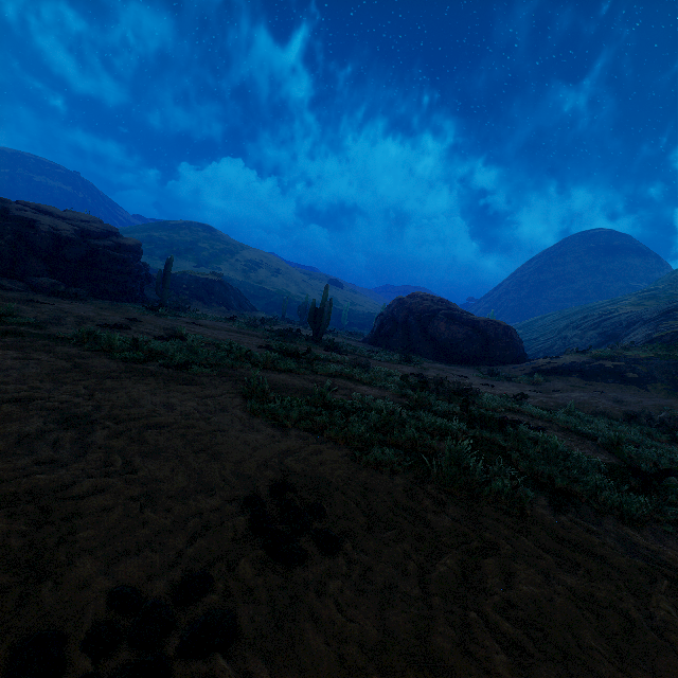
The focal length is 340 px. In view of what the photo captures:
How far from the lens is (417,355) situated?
2198 cm

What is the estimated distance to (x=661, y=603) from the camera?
2.21 m

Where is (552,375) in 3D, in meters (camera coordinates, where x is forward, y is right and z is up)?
(16.97, 10.69, -1.83)

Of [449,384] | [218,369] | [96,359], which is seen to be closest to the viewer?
[96,359]

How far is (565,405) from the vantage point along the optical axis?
1144 centimetres

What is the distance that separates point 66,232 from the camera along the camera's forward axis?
17.5 metres

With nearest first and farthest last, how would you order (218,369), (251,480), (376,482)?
(251,480)
(376,482)
(218,369)

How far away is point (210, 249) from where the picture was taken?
7212cm

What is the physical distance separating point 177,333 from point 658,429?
46.9 ft

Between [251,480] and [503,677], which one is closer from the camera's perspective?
[503,677]

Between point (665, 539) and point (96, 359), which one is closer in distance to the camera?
point (665, 539)

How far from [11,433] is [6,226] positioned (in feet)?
67.1

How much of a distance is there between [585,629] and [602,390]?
16228mm

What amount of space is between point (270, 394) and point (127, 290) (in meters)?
19.6

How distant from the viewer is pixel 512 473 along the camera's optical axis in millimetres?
3854

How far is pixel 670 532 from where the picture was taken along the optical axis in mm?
3389

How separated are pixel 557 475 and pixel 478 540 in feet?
7.81

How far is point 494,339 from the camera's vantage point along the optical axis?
2106cm

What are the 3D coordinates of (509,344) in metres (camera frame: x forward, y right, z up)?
(21.09, 10.58, -0.36)

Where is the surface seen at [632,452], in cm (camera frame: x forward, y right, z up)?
(625, 542, -210)

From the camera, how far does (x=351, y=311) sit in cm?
7088

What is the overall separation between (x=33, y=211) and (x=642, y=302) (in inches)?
2434

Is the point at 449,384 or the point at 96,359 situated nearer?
the point at 96,359
